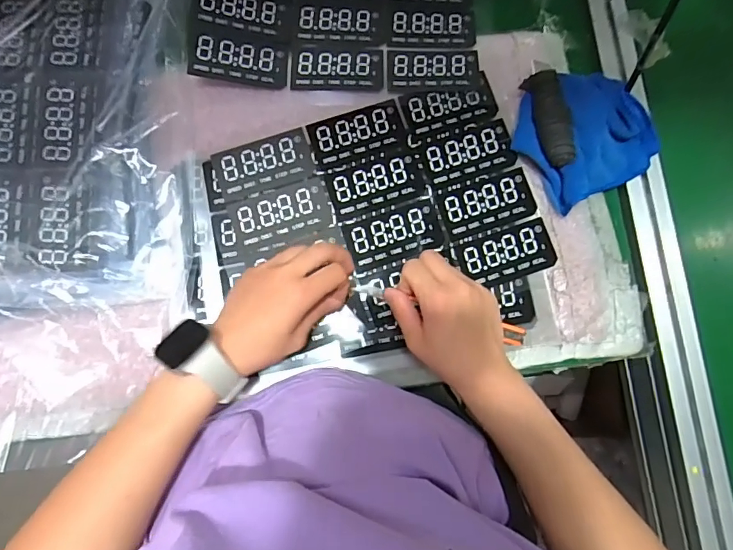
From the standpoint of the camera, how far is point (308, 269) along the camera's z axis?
371mm

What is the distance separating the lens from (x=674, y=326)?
0.455m

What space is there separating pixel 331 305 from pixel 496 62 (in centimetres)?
29.4

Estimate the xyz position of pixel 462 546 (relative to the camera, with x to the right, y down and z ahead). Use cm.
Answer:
(4.7, 13.1, 22.4)

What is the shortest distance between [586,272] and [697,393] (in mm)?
159

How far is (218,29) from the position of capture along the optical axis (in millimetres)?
442

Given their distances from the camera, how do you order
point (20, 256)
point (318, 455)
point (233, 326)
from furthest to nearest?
point (20, 256) → point (233, 326) → point (318, 455)

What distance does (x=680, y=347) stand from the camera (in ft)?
1.489

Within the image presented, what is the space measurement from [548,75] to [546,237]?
152 millimetres

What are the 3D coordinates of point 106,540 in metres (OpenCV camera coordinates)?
(-0.153, 0.156, 0.273)

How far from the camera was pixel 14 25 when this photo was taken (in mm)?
435

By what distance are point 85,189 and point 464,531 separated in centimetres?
40.4

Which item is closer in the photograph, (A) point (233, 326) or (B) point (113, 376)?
(A) point (233, 326)

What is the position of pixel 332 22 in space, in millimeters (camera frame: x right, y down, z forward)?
(-34, -254, 466)

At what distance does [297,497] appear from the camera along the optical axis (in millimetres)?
244

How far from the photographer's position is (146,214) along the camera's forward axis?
1.373 ft

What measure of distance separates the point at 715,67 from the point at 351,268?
708 mm

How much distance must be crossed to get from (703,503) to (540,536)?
213 millimetres

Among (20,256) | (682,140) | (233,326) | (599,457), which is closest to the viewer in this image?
(233,326)

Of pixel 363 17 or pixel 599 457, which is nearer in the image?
pixel 363 17

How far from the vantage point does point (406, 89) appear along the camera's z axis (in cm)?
45.4

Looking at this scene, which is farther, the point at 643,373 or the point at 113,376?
the point at 643,373

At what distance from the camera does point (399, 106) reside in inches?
17.78
